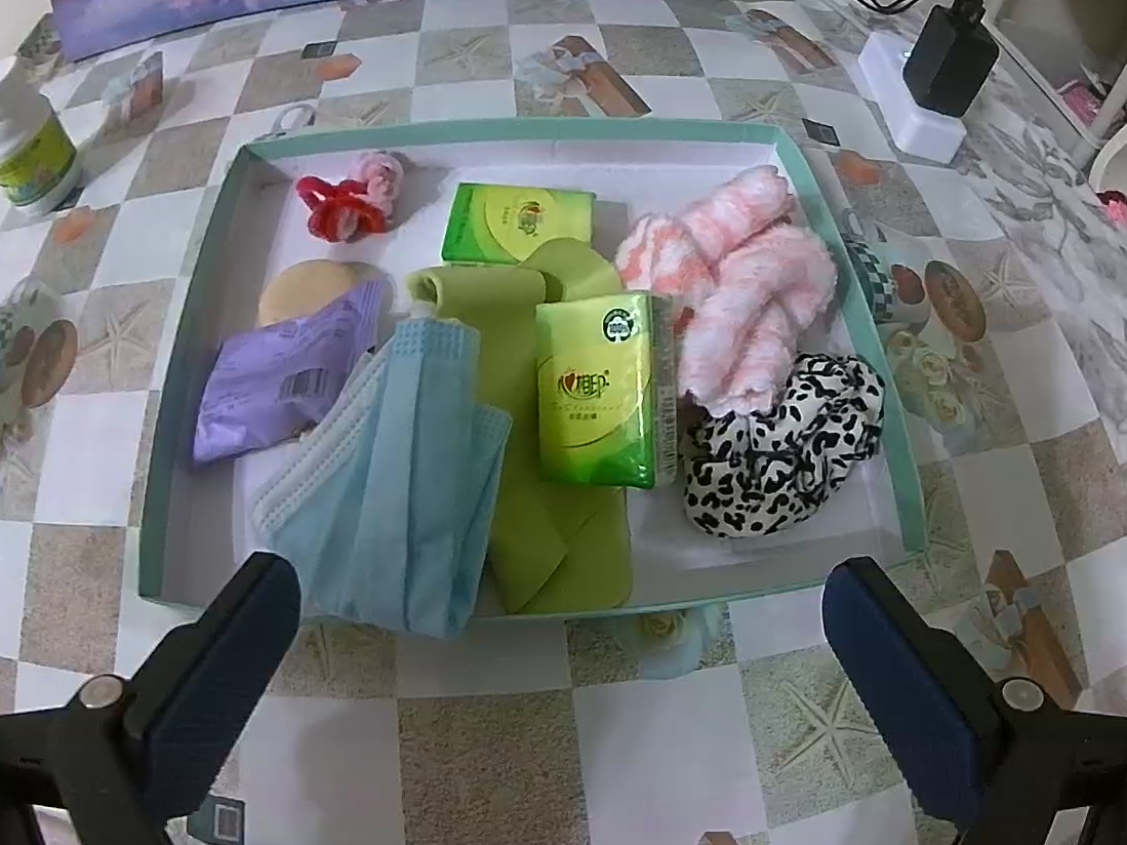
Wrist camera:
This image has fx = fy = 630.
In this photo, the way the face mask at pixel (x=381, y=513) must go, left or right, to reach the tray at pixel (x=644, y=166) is right.
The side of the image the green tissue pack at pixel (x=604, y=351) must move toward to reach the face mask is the left.
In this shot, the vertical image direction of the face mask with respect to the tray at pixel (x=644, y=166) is down.
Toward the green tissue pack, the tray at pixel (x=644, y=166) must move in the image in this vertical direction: down.
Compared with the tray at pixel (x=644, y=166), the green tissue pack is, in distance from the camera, closer.
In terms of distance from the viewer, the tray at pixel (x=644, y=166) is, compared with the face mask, farther.
